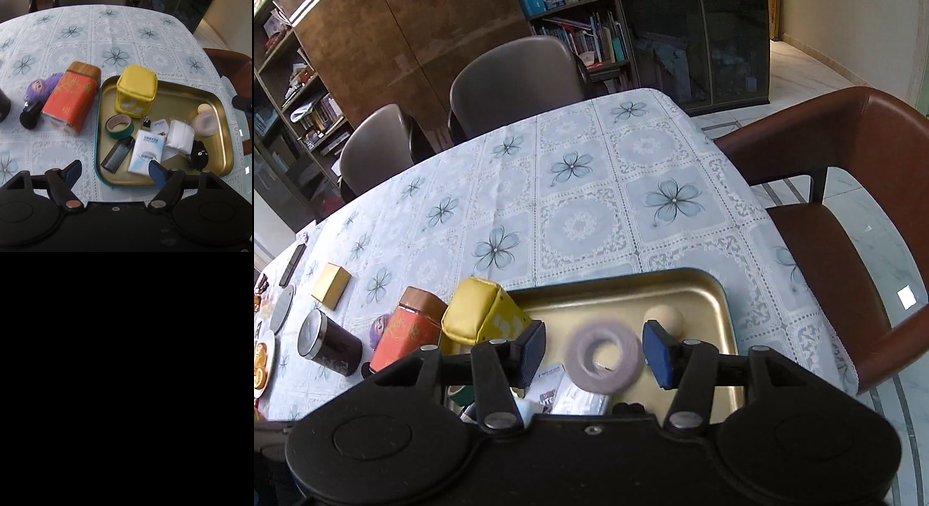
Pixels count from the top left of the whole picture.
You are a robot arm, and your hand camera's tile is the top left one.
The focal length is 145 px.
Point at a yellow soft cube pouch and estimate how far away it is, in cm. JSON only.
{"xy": [137, 93], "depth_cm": 22.1}
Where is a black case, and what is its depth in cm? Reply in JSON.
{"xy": [118, 154], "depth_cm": 23.6}
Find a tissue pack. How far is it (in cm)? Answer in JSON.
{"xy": [147, 153], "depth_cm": 23.6}
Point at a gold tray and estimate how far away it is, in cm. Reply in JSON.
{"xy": [210, 97], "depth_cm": 31.2}
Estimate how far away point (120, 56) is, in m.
0.342
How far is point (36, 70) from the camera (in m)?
0.301
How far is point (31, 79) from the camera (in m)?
0.290
